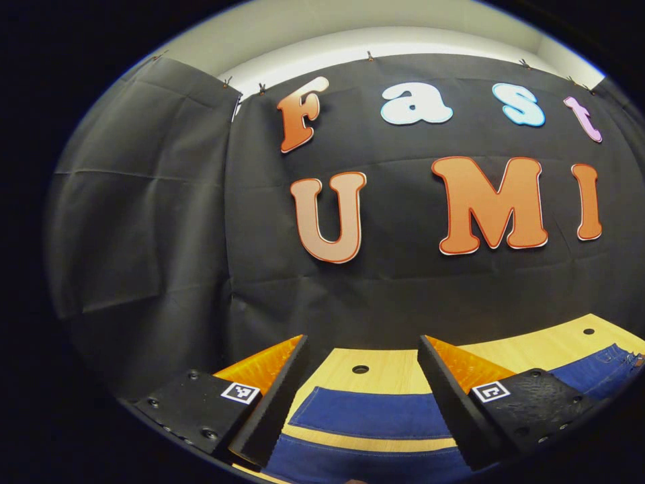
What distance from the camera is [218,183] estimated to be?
0.876 meters

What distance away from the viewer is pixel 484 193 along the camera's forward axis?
17.92 inches

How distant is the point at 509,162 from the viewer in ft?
1.340

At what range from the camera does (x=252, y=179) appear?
83.4 cm

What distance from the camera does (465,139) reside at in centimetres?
47.3

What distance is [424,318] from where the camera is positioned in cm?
61.9

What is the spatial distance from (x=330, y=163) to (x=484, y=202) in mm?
505

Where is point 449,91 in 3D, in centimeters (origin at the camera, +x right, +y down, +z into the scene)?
(39.3, -60.0, 46.2)

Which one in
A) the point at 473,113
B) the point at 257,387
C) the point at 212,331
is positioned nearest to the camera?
the point at 257,387

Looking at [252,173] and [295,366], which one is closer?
[295,366]

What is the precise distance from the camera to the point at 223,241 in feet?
2.869

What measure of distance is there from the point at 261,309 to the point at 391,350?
22.42 inches

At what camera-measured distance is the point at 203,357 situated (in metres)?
0.677

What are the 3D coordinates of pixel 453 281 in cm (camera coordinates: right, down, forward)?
(38.4, 13.7, 54.3)

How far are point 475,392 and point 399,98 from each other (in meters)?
0.827

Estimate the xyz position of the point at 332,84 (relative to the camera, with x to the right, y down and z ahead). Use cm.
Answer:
(-0.2, -72.0, 64.8)

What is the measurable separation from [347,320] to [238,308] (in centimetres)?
49.1

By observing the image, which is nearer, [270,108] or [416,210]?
[416,210]

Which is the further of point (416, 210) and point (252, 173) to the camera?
point (252, 173)

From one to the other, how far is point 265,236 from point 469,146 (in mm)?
793

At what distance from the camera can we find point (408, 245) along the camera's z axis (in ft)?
1.909

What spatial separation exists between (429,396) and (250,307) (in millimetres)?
781

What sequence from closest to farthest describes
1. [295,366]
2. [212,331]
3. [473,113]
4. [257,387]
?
[257,387]
[295,366]
[473,113]
[212,331]
